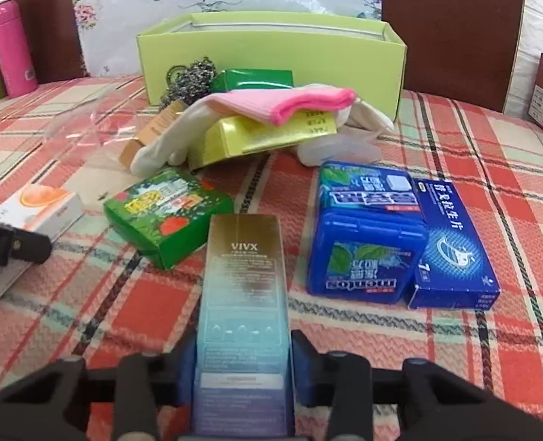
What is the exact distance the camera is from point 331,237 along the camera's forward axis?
0.163m

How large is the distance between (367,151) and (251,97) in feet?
0.488

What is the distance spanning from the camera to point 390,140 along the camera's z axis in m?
0.337

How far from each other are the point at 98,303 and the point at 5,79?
61.0cm

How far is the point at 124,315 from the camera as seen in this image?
0.567ft

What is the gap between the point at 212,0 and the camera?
0.450m

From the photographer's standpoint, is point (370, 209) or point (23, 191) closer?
point (370, 209)

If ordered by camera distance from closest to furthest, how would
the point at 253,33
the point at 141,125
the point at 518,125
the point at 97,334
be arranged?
the point at 97,334
the point at 253,33
the point at 141,125
the point at 518,125

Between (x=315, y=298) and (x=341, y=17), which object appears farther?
(x=341, y=17)

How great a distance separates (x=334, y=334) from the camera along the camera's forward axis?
171 millimetres

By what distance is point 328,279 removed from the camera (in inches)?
7.04

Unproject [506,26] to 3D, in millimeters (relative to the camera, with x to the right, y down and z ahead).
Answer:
(339, -281, 378)

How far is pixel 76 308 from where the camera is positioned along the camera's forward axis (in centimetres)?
17.3

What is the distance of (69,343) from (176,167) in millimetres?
144

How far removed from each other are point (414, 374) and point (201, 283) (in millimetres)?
134

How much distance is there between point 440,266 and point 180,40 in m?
0.319

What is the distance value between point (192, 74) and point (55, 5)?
1.348 ft

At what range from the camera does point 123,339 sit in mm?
161

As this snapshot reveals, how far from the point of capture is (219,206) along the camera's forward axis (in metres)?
0.217

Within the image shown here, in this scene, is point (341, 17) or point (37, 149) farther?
point (341, 17)

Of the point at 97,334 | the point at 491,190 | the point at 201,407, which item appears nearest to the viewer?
the point at 201,407

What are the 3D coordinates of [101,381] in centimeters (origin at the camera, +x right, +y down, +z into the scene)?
(-4.4, 4.2, 8.0)

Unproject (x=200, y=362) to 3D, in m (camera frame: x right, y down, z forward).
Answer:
(-0.024, 0.047, 0.113)
